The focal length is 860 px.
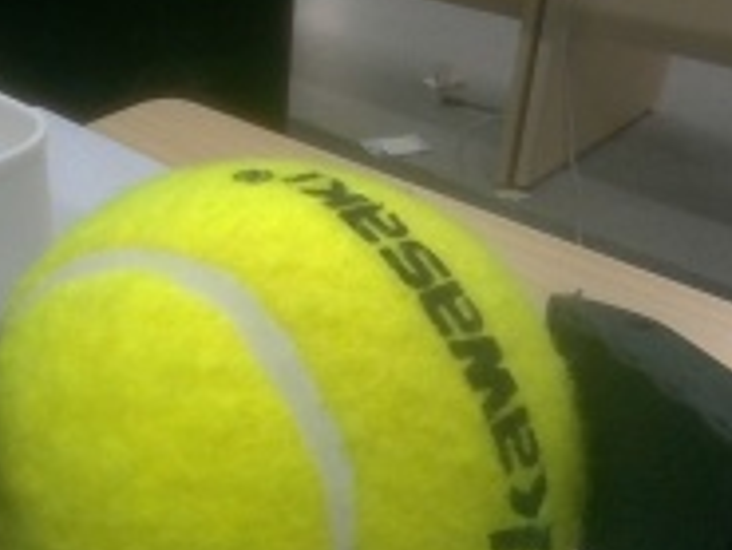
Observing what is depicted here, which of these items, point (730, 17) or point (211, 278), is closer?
point (211, 278)

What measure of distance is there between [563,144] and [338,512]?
1936 mm

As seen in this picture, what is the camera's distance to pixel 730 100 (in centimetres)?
232.7

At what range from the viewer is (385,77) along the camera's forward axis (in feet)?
7.88

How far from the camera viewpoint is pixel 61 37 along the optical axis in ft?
4.31

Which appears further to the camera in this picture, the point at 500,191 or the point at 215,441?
the point at 500,191

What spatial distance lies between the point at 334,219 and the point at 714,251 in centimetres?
181.5

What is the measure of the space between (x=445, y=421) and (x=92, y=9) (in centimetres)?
141.8

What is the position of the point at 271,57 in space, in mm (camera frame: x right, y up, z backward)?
(-158, 358, -1419)

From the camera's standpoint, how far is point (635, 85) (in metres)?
2.11

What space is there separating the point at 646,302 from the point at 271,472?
1.144ft

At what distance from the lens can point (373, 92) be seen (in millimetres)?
2299

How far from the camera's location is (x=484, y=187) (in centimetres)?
189.8

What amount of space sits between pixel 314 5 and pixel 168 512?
2961mm

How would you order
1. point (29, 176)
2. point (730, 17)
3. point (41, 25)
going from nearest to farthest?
point (29, 176) → point (41, 25) → point (730, 17)

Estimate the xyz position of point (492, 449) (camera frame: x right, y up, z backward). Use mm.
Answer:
(10, -14, -72)

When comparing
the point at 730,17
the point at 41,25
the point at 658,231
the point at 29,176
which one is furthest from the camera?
the point at 658,231

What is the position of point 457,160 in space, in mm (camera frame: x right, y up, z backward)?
(190, 254, -1992)

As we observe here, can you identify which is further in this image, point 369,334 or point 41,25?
point 41,25

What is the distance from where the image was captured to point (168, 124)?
519 millimetres

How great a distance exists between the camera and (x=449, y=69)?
95.10 inches

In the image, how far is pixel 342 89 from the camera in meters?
2.33

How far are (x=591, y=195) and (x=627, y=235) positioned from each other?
150mm
